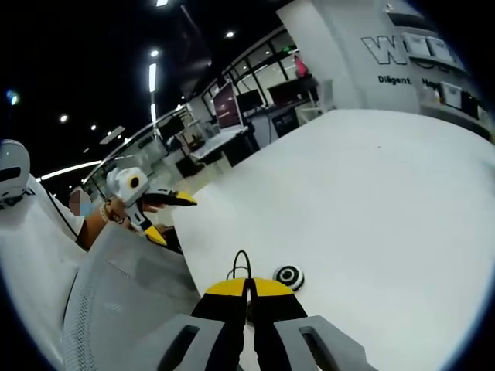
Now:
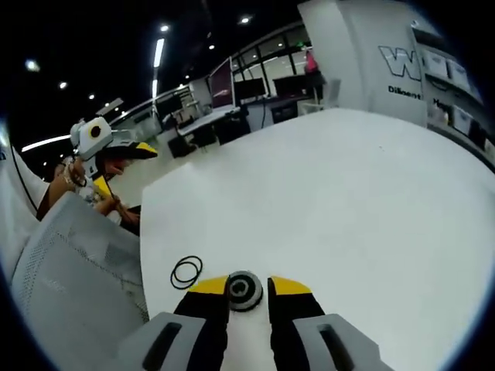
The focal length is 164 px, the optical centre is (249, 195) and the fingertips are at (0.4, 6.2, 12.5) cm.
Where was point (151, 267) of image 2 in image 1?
[204, 278]
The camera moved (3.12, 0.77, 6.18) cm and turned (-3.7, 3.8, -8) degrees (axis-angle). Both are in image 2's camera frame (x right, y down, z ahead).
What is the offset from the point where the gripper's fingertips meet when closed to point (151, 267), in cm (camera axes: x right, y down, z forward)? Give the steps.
Same point in image 1: (204, 278)
Lens distortion: too large to triangulate
Depth by eye: about 20.3 cm
Right of the camera: about -15.1 cm
Down from the camera: about 11.0 cm
From the fingertips = (right, down, depth) - fingertips = (-15.1, 11.0, 20.3) - (0.4, 6.2, 12.5) = (-15.5, 4.8, 7.8) cm
Between the fingers? no
